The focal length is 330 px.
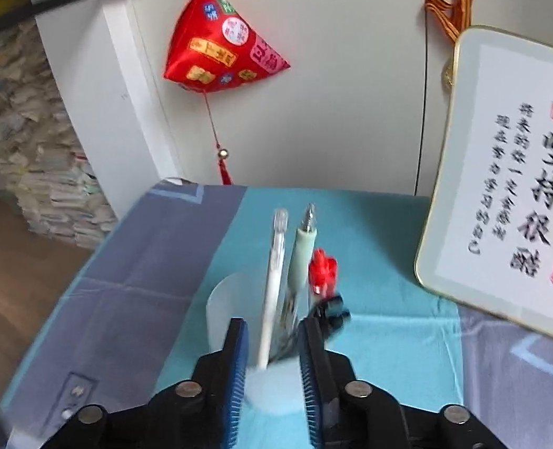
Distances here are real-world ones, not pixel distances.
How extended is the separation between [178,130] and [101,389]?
566 mm

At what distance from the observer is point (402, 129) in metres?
0.525

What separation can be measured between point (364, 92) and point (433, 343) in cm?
42.1

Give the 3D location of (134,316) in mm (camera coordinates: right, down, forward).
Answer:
(-145, 92, 299)

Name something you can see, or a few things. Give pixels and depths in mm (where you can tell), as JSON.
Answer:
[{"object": "white pen", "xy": [272, 272]}, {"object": "cup", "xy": [224, 300], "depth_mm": 189}, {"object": "green pen", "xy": [301, 252]}, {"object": "framed calligraphy board", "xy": [535, 183], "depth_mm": 198}]

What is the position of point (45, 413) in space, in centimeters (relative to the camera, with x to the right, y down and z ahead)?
(-22.6, 17.9, 21.5)

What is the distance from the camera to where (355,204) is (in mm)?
386

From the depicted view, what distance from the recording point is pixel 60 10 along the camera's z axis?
449 mm

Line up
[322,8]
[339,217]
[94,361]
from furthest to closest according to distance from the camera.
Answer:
[322,8], [339,217], [94,361]

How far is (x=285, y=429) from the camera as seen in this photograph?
0.203m

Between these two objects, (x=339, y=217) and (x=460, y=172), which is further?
(x=339, y=217)

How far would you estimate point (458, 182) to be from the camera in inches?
9.39

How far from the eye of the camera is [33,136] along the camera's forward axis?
892 millimetres

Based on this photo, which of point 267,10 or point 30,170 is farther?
point 30,170

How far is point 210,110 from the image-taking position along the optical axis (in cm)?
61.2

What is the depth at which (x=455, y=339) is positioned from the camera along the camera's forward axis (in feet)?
0.759

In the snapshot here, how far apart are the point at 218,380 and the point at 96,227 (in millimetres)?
1210

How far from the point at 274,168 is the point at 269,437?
0.537 m
